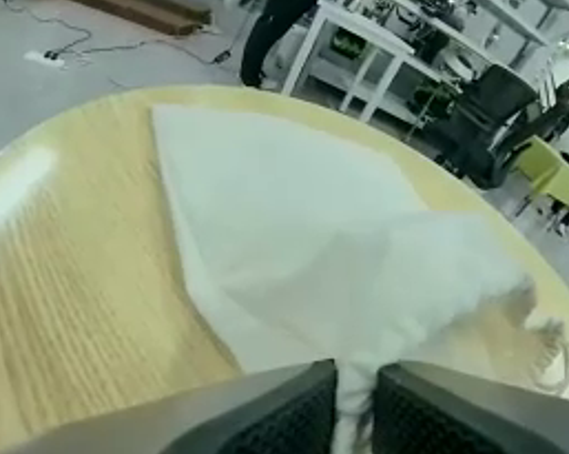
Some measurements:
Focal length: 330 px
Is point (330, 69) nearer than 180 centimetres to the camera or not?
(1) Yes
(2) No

(2) No

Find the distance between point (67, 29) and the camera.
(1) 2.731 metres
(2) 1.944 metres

(2) 1.944 metres

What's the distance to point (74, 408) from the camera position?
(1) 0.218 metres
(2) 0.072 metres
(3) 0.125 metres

(3) 0.125 metres

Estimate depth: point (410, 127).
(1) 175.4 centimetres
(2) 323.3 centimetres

(2) 323.3 centimetres

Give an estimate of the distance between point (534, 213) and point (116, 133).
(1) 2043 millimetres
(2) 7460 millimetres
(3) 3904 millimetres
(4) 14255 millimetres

(3) 3904 millimetres

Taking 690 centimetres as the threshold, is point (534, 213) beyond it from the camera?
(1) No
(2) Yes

(1) No

